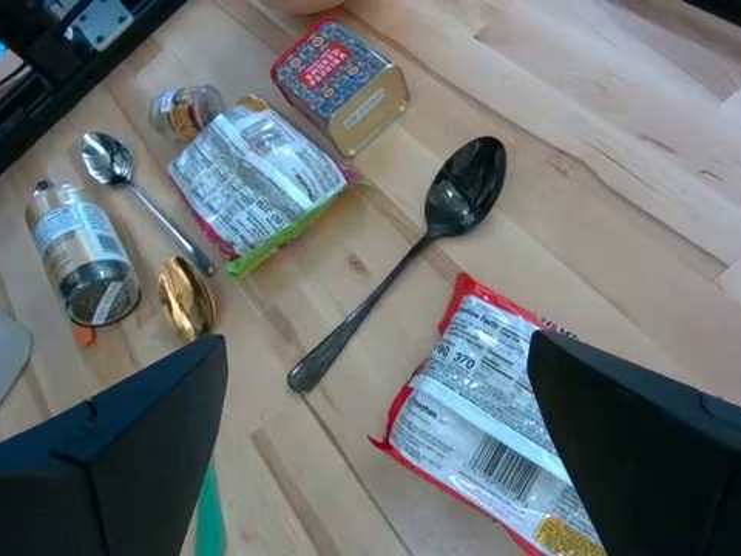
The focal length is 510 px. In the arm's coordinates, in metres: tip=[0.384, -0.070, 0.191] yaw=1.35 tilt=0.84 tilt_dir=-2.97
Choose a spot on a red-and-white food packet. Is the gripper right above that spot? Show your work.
Red-and-white food packet: pixel (499, 410)
Going straight down, the gripper lands at: (495, 434)
Gap right in the picture: about 0.004 m
Gap up in the picture: about 0.011 m
Picture right, in the arm's axes = (cos(yaw), sin(yaw)) = (cos(1.35), sin(1.35)) = (0.219, 0.976)
Picture up, in the arm's axes = (-sin(yaw), cos(yaw)) = (-0.976, 0.219)
Move = gap right * picture right + gap up * picture up = 0.004 * (0.219, 0.976) + 0.011 * (-0.976, 0.219) = (-0.010, 0.006) m
Target = tip + move = (0.384, -0.070) + (-0.010, 0.006) = (0.374, -0.064) m
Distance to move = sqrt((-0.010)^2 + 0.006^2) = 0.012 m
Lined up (within 0.02 m)? 0.012 < 0.02, so yes
